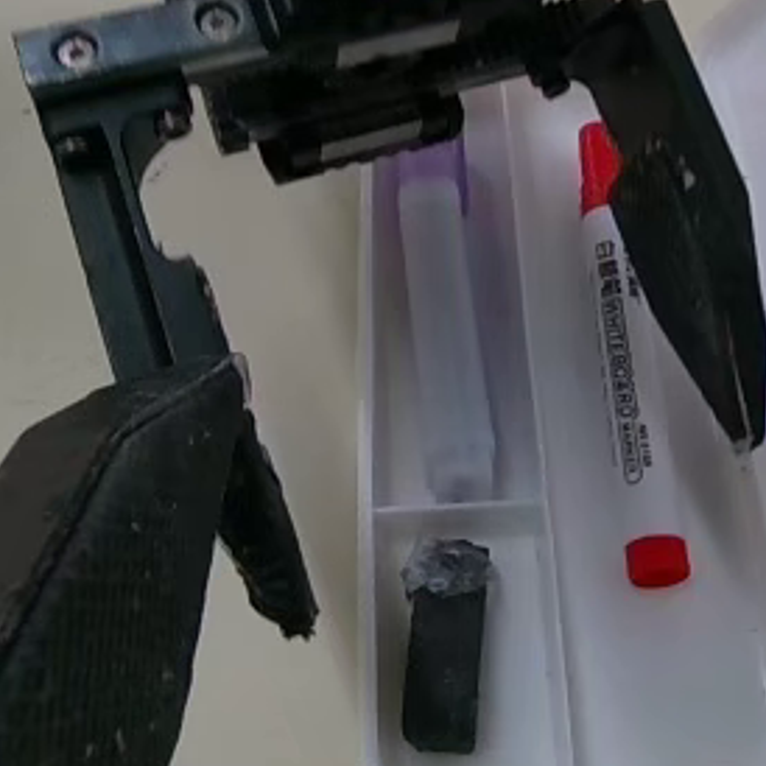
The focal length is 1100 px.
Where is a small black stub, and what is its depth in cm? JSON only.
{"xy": [443, 661], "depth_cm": 21.6}
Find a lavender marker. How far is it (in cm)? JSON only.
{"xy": [443, 328], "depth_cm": 25.5}
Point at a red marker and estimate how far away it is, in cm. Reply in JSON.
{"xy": [613, 353], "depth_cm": 26.7}
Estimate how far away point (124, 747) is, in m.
0.072
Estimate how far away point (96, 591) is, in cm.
6.9
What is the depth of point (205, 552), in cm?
9.1
